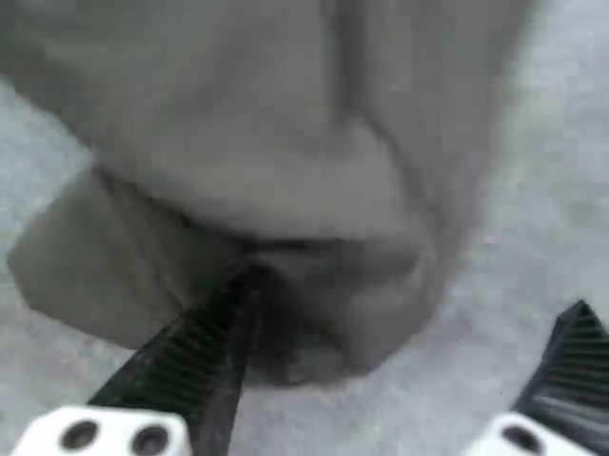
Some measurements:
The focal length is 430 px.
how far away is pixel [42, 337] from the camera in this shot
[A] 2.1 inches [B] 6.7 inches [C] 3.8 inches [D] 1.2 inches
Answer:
[B]
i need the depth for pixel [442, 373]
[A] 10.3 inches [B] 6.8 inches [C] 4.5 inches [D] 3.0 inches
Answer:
[B]
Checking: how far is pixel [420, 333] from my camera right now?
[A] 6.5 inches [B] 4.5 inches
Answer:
[A]
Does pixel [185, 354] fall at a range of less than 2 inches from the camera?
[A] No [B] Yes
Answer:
[A]
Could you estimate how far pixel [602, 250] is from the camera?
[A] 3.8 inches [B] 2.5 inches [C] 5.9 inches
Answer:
[C]
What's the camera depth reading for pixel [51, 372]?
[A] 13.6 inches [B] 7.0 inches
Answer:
[B]
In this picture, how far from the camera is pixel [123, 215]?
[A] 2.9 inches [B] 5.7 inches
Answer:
[B]
